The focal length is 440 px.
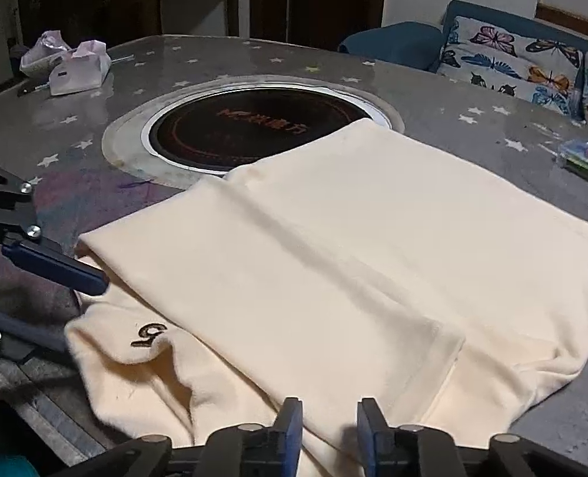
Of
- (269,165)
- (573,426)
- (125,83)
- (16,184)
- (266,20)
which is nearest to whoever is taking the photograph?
(573,426)

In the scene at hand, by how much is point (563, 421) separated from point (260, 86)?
1.715 ft

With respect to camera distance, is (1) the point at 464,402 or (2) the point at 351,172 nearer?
(1) the point at 464,402

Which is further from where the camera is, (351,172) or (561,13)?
(561,13)

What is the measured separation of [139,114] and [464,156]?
36.8 centimetres

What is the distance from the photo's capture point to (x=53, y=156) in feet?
1.360

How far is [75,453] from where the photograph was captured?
16.7 cm

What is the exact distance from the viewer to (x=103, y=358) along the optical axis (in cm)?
18.5

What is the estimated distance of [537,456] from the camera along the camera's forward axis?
0.070 m

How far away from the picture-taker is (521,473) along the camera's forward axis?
2.46 inches

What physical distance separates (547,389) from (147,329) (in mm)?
201

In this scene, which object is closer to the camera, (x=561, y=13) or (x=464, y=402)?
(x=464, y=402)

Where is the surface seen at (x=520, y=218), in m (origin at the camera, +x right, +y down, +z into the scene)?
(0.173, -0.020, 0.306)

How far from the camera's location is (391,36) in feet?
5.046

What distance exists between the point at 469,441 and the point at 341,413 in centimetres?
5.8

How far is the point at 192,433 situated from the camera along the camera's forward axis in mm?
169

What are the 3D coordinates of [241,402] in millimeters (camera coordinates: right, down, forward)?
(-23, 69, 177)

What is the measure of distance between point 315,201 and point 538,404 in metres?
0.201

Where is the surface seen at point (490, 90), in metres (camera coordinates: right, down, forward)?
(0.301, -0.245, 0.618)

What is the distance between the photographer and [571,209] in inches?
13.40

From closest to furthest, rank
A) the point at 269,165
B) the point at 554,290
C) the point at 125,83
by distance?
1. the point at 554,290
2. the point at 269,165
3. the point at 125,83

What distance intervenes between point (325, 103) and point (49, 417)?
0.450 metres

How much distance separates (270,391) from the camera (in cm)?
18.4
